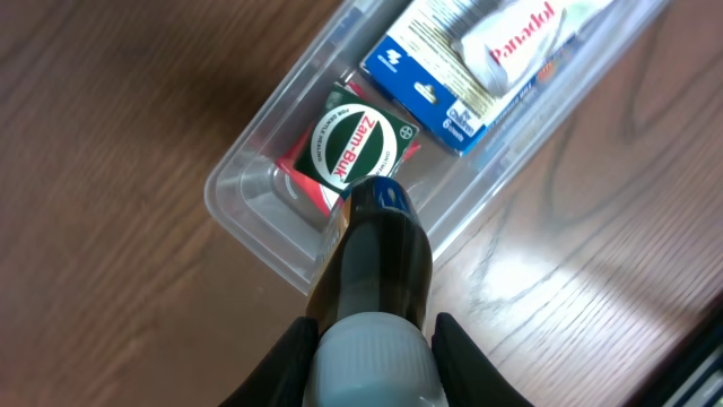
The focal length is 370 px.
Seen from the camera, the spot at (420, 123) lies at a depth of 27.8 cm.
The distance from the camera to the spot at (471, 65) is 25.4 cm.
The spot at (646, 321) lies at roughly 32.4 cm from the camera.
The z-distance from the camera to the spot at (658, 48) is 29.2 cm.
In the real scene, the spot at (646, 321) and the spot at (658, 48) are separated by 23.3 cm, point to point.
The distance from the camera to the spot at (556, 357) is 32.8 cm.
